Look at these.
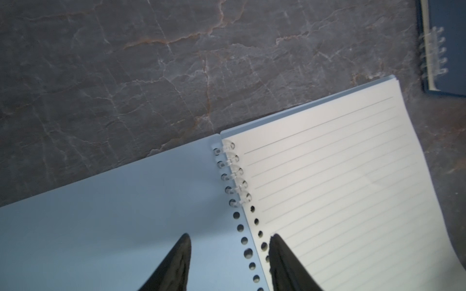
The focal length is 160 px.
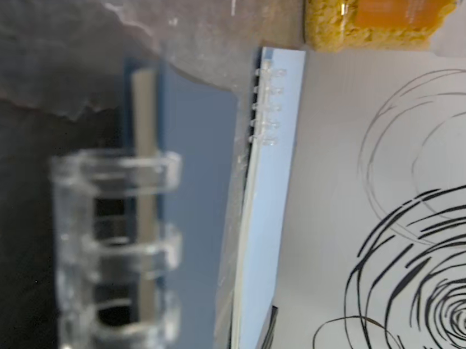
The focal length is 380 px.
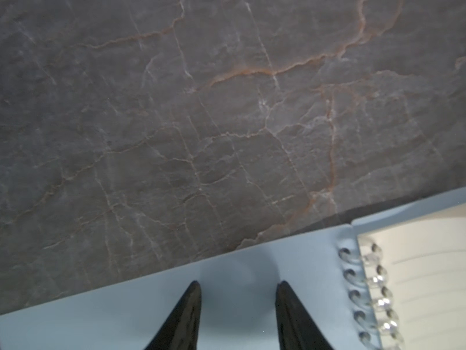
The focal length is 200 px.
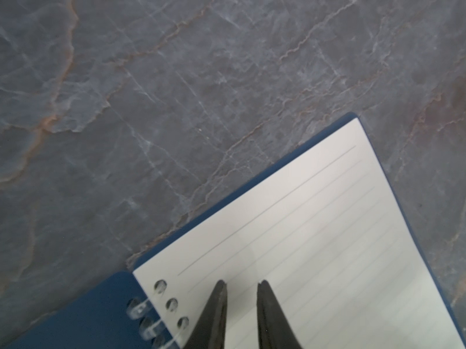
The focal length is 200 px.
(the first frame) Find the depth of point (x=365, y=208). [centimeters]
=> Approx. 14.6 cm
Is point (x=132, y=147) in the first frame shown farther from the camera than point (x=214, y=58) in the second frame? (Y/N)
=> N
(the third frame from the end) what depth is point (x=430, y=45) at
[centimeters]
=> Approx. 39.0 cm
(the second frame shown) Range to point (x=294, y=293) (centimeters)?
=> Approx. 58.9 cm
